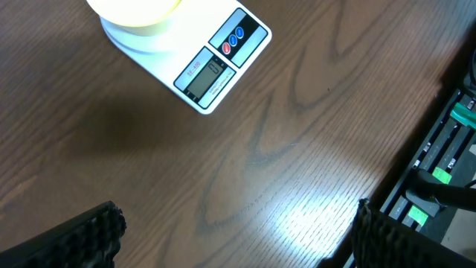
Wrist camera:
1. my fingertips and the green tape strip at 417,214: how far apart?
339 millimeters
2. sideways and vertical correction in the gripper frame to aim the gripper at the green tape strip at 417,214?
Right 240 millimeters, down 168 millimeters
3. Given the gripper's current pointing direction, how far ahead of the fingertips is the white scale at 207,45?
271 millimeters
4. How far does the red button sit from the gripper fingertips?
276 millimeters
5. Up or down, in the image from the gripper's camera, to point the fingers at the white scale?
Up
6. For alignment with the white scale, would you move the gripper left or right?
Left
